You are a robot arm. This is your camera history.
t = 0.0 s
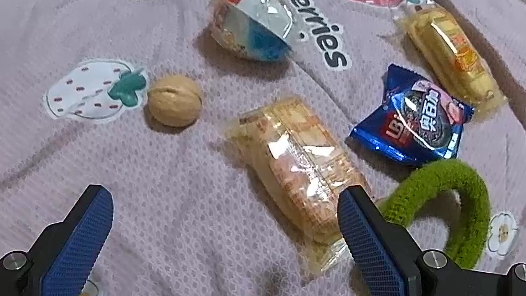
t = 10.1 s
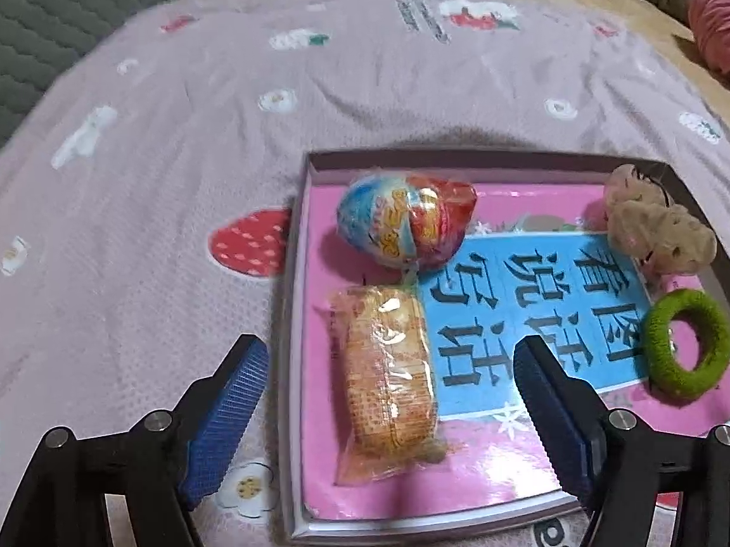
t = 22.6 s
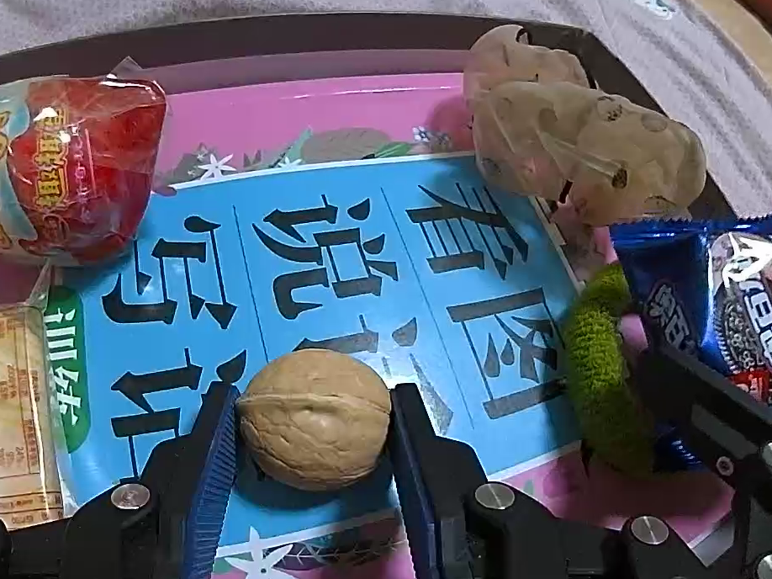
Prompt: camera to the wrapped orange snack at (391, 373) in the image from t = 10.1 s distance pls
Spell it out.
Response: Seventeen centimetres.

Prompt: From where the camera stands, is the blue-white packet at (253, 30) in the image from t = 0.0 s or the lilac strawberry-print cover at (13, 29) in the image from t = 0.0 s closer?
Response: The blue-white packet.

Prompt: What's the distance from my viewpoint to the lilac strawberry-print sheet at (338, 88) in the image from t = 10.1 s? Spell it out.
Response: Thirty-five centimetres.

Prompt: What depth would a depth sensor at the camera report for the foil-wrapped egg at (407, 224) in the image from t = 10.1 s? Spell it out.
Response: Twenty centimetres.

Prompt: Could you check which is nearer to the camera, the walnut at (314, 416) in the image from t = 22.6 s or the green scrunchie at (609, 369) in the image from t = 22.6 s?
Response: The walnut.

